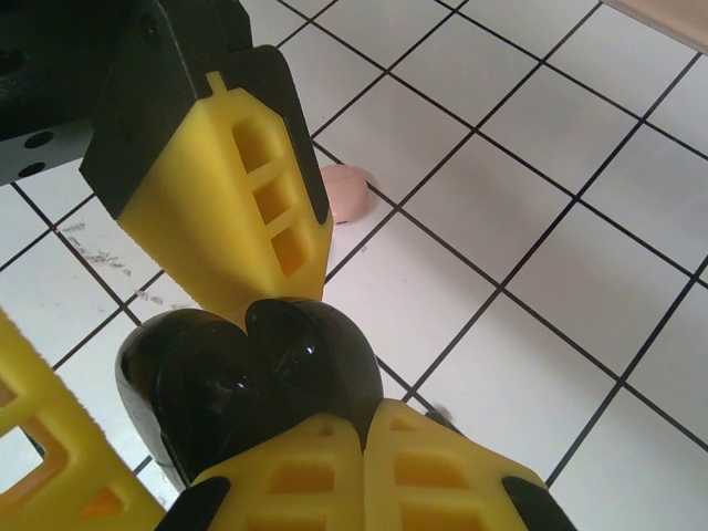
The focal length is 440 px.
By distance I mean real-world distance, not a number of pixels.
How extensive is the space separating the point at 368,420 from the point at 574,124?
0.372 metres

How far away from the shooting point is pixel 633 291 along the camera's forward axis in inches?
12.38

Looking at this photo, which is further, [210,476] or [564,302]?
[564,302]

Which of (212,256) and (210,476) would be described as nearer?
(210,476)

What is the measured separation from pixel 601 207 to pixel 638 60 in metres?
0.160

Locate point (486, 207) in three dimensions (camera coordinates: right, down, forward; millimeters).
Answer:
(104, -49, 344)

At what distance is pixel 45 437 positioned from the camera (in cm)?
6.0

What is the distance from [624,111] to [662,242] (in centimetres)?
12.3

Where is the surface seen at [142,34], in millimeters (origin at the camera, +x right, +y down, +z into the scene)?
(-41, -46, 84)

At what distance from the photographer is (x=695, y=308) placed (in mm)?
308

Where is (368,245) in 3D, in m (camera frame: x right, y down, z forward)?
(0.012, -0.019, 0.337)

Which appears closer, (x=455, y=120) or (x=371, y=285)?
(x=371, y=285)

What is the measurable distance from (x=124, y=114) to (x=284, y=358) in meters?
0.068

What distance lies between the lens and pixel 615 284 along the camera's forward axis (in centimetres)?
31.7

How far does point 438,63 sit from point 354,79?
0.258 feet

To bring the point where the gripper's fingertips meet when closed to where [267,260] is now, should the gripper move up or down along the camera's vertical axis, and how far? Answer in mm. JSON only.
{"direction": "up", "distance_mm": 37}

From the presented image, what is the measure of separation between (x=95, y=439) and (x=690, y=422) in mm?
345

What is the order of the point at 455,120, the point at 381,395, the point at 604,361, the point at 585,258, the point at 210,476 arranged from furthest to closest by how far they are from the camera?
the point at 455,120
the point at 585,258
the point at 604,361
the point at 381,395
the point at 210,476

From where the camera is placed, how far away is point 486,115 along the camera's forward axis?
1.230ft

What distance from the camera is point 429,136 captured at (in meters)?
0.370

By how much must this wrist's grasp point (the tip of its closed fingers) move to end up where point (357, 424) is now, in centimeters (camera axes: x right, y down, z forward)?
(-0.1, -0.6, -1.2)

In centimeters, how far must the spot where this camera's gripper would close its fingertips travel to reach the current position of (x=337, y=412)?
1.5

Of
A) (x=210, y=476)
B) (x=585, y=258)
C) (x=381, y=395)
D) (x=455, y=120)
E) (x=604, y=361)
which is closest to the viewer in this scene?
(x=210, y=476)

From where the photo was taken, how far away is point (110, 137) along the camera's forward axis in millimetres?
107

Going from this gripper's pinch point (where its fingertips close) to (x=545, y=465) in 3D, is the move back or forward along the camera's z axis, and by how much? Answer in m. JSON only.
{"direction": "forward", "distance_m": 0.183}

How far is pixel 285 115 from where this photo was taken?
0.331 feet

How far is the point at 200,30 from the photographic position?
0.275ft
